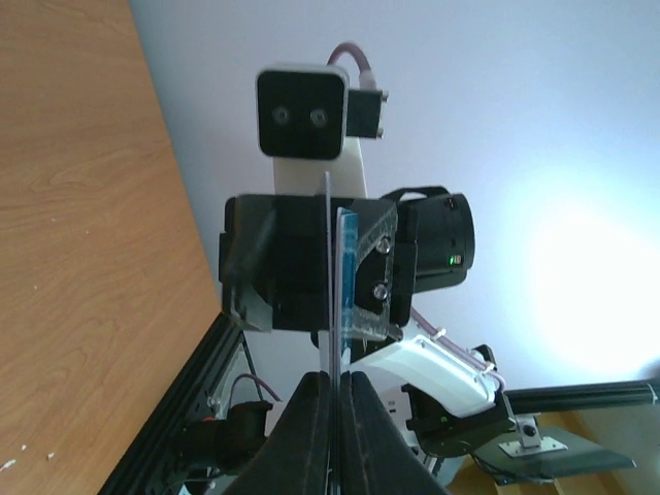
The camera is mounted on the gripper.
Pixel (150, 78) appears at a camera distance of 65.7 centimetres.
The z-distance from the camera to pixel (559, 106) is 67.9 centimetres.
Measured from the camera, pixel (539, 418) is 93.2 centimetres away.
